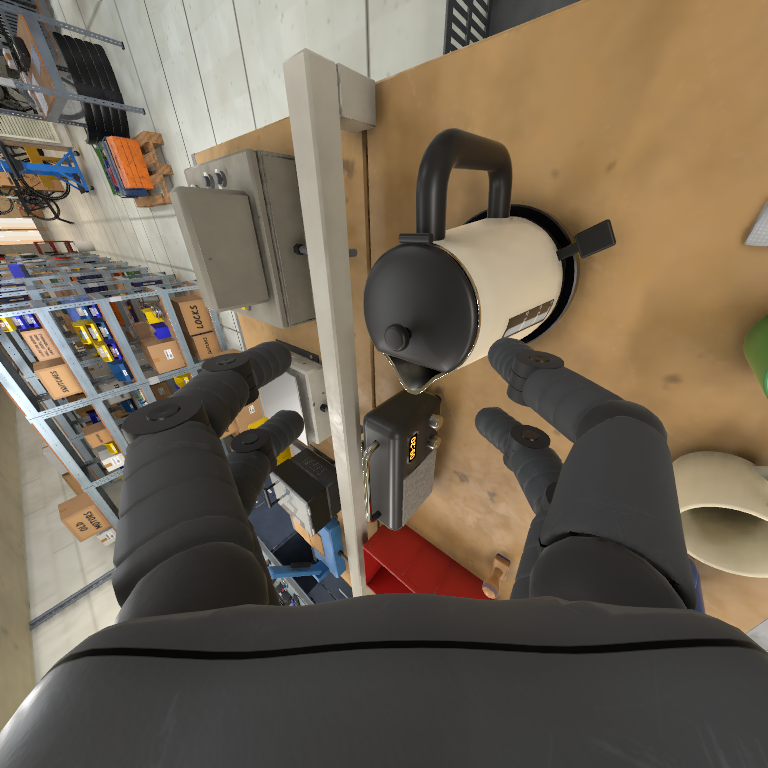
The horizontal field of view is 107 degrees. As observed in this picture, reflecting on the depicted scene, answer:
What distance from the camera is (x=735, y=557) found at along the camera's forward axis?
277mm

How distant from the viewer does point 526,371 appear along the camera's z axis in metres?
0.098

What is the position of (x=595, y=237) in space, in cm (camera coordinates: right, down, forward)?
(21.1, -14.6, 28.1)

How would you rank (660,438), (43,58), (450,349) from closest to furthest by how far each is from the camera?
1. (660,438)
2. (450,349)
3. (43,58)

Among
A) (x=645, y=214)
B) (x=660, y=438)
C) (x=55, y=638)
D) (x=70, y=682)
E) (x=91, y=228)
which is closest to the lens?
(x=70, y=682)

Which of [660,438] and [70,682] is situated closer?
[70,682]

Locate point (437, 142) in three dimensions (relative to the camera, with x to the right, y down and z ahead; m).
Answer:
(0.038, -0.171, 0.200)

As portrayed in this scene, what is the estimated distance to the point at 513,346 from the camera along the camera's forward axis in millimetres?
114

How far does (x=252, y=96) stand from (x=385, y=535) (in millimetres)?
2545

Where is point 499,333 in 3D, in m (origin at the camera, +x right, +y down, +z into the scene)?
(0.103, -0.045, 0.250)

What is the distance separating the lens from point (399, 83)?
0.378 meters

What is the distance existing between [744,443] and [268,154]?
78.3 centimetres

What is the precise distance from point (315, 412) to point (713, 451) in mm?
723

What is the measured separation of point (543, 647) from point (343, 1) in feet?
6.733

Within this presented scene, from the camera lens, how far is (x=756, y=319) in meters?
0.261

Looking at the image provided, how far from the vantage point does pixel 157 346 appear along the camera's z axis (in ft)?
10.127

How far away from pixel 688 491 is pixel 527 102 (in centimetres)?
44.0

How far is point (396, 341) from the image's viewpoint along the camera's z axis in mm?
235

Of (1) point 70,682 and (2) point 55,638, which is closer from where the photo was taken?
(1) point 70,682

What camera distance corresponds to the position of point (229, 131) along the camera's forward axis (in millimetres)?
2019

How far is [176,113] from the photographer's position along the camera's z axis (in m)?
2.369

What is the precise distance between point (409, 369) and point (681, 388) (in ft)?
0.999

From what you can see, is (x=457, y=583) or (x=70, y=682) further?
(x=457, y=583)
